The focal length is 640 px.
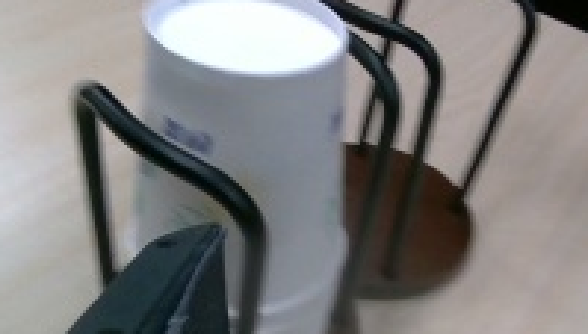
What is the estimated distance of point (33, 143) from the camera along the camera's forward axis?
14.07 inches

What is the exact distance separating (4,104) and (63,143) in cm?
4.9

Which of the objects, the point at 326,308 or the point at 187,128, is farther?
the point at 326,308

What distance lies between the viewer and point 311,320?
22.2 cm

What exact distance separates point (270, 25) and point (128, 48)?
0.283 metres

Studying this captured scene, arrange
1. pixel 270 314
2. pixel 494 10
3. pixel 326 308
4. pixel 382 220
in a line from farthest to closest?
pixel 494 10
pixel 382 220
pixel 326 308
pixel 270 314

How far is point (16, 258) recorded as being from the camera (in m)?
0.295

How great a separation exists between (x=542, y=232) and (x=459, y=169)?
0.207 feet

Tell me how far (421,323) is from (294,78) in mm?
163

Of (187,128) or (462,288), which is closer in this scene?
(187,128)

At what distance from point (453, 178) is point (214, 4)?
0.742 feet

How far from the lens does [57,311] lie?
0.898 feet

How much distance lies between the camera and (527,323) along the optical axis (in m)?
0.290

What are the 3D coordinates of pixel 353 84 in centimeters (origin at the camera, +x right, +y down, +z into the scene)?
(4.2, -5.6, 44.3)

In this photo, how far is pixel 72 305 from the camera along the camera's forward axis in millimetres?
276

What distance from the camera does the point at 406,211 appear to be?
266 mm

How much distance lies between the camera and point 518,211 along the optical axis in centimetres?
35.5

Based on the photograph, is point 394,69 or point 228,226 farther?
point 394,69

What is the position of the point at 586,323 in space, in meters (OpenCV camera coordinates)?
(0.142, 0.076, 0.294)

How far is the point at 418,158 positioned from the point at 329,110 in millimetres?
78

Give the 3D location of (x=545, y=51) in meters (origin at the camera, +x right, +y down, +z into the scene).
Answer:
(0.206, -0.094, 0.516)

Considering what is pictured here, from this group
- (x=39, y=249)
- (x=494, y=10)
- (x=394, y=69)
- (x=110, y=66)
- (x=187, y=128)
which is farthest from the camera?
(x=494, y=10)

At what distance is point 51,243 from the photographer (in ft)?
0.993
